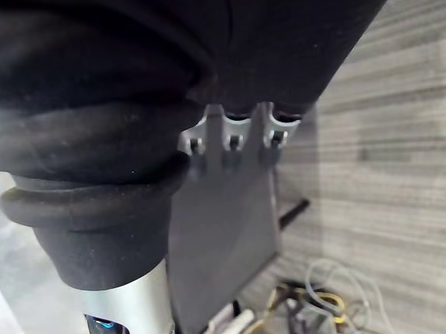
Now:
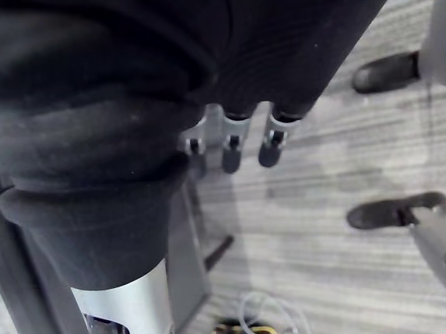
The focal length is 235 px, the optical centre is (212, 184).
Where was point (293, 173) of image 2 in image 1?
[399, 133]
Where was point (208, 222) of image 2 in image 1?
[283, 183]
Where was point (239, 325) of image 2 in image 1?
[303, 287]
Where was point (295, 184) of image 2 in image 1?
[399, 147]
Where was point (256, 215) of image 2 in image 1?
[341, 179]
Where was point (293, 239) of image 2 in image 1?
[384, 209]
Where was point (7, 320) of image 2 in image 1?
hidden
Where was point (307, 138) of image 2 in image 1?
[426, 89]
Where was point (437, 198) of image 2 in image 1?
out of view
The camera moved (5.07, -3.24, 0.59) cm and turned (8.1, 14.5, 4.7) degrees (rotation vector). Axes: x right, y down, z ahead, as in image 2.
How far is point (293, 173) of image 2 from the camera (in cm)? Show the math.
Match in image 1: (399, 133)
Lens distortion: small
Corrected for the turn = (399, 133) rotated by (-8.1, -14.5, -4.7) degrees = (311, 161)
Shift in x = 311 − 293 = 18 px
Pixels from centre = 311 − 212 = 99 px
Depth = (focal length × move right − pixels from centre × move ahead) / shift = (235 × 5.07 − 99 × 0.59) / 18 = (1191.45 − 58.41) / 18 = 1133.04 / 18 = 62.9 cm
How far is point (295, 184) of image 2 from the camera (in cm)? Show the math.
Match in image 1: (399, 147)
Lens distortion: small
Corrected for the turn = (399, 147) rotated by (-8.1, -14.5, -4.7) degrees = (313, 173)
Shift in x = 313 − 295 = 18 px
Pixels from centre = 313 − 212 = 101 px
Depth = (focal length × move right − pixels from centre × move ahead) / shift = (235 × 5.07 − 101 × 0.59) / 18 = (1191.45 − 59.59) / 18 = 1131.86 / 18 = 62.9 cm
